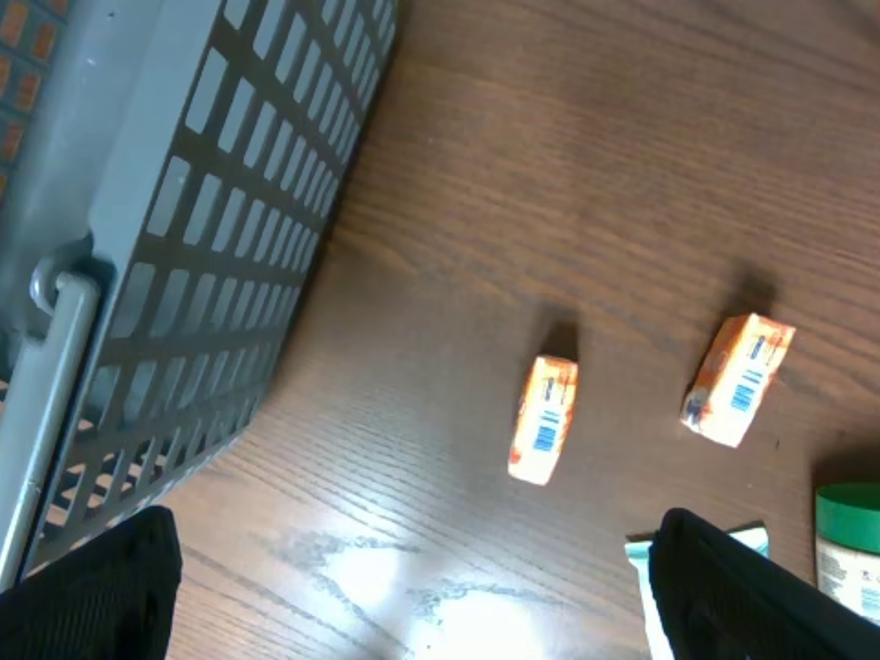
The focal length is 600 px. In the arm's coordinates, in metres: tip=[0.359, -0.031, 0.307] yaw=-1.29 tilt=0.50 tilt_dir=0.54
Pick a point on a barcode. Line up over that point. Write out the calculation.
Barcode: pixel (754, 378)
Spot straight below the gripper: (471, 391)
Offset right in the picture ≈ 0.160 m
Offset up in the picture ≈ 0.015 m
Picture right, in the arm's axes = (cos(yaw), sin(yaw)) = (cos(-1.29), sin(-1.29)) = (0.277, -0.961)
Picture up, in the arm's axes = (-sin(yaw), cos(yaw)) = (0.961, 0.277)
Move = offset right · picture right + offset up · picture up = 0.160 · (0.277, -0.961) + 0.015 · (0.961, 0.277) = (0.059, -0.150) m
New position = tip + move = (0.359, -0.031) + (0.059, -0.150) = (0.418, -0.181) m
Length of the move = √(0.059² + (-0.150)²) = 0.161 m
Lined up already (within 0.02 m)? 0.161 ≥ 0.02, so no
